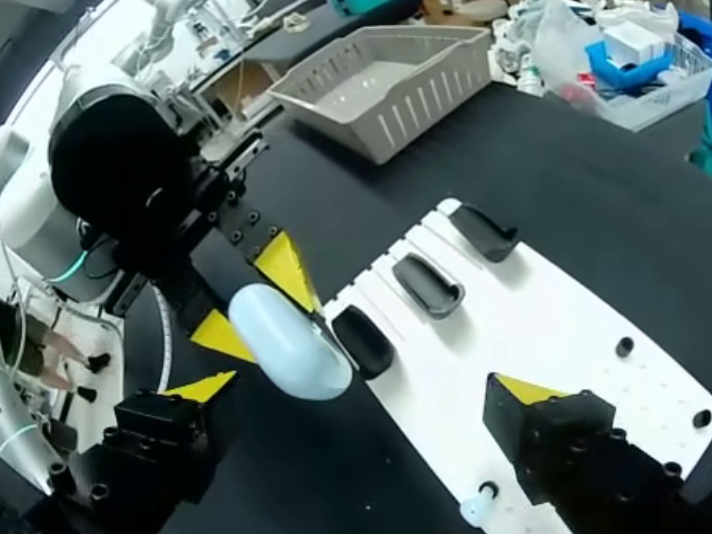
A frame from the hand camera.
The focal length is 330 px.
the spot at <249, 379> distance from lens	11.7 inches
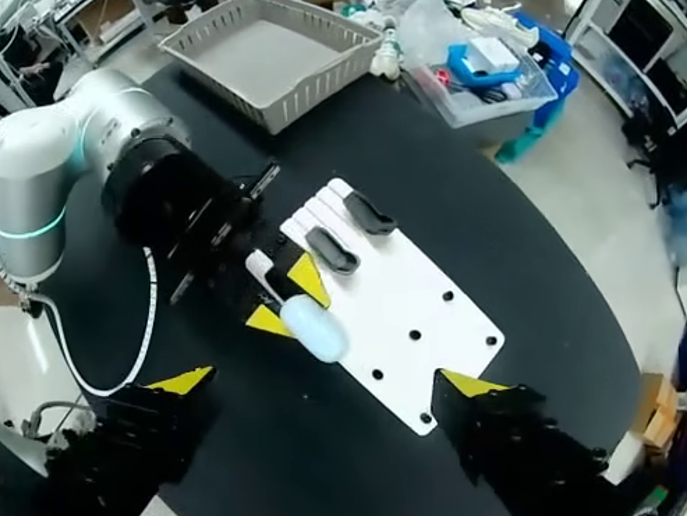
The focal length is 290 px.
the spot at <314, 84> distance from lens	14.1 inches
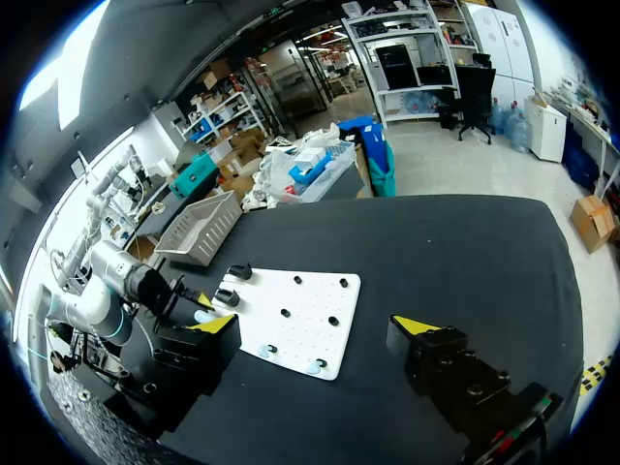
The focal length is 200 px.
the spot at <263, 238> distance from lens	18.8 inches
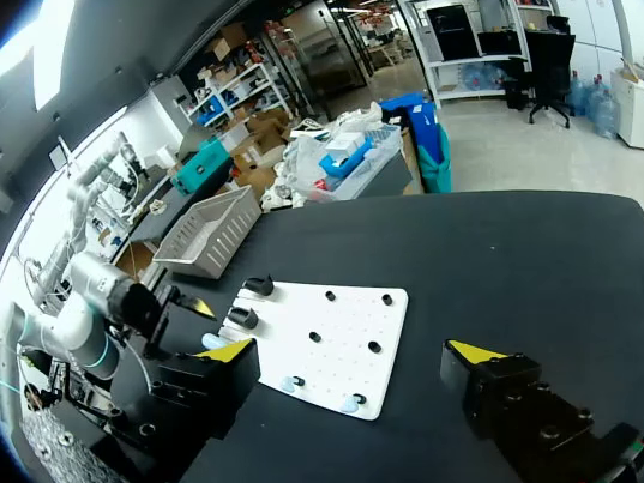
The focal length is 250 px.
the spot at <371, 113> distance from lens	39.3 inches
